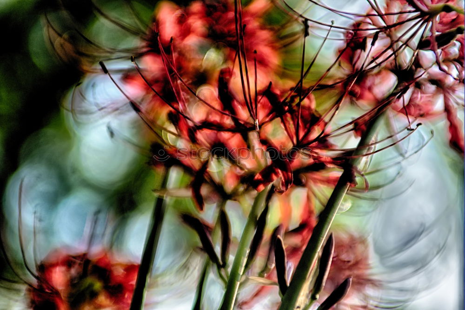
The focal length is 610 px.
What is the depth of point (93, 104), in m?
0.349
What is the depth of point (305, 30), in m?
0.347
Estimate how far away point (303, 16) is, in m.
0.353
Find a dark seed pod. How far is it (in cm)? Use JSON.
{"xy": [323, 267], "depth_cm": 28.5}
